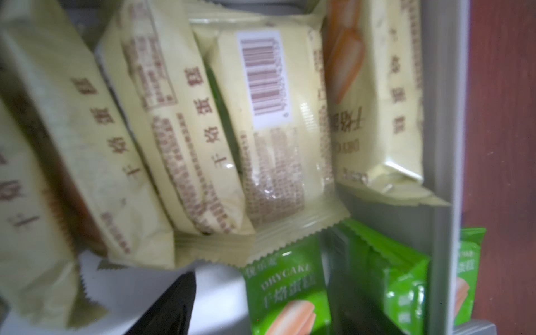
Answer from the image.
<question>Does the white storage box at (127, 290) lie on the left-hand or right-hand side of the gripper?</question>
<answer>Left.</answer>
